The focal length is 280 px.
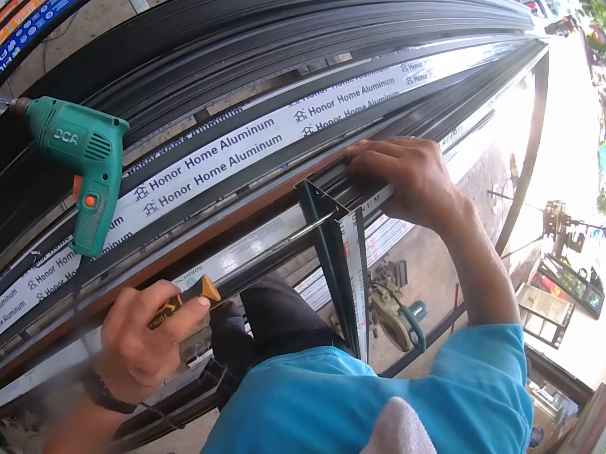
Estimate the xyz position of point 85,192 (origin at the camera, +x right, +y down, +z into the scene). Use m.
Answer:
(-0.250, -0.044, 0.246)

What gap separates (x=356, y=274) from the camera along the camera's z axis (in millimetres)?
350

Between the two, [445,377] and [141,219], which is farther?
[141,219]

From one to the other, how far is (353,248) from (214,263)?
0.179 m

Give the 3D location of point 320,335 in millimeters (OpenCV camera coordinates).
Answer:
(44, 233, 564)

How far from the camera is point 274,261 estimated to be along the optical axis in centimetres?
37.8

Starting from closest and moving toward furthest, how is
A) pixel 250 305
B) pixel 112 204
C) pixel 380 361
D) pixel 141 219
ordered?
pixel 112 204 → pixel 141 219 → pixel 250 305 → pixel 380 361

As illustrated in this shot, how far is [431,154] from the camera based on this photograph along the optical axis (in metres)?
0.253

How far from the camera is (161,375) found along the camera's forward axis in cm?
21.7

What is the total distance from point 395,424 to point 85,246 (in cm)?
36.6

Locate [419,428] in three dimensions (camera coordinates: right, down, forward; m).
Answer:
(0.099, 0.151, 0.158)

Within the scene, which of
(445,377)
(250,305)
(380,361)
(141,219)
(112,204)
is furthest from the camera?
(380,361)

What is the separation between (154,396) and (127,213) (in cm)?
47.7

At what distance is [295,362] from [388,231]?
3.840 feet

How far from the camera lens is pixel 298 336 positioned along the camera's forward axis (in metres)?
0.581

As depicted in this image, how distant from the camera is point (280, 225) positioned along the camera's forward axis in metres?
0.371

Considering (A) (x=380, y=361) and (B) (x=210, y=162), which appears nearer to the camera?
(B) (x=210, y=162)

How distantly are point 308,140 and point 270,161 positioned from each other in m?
0.064

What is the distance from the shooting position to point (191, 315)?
0.214 meters

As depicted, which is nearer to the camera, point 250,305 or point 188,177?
point 188,177

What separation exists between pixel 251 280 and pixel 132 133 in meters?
0.268

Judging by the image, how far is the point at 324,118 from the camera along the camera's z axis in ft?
1.236

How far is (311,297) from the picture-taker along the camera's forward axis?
4.424ft
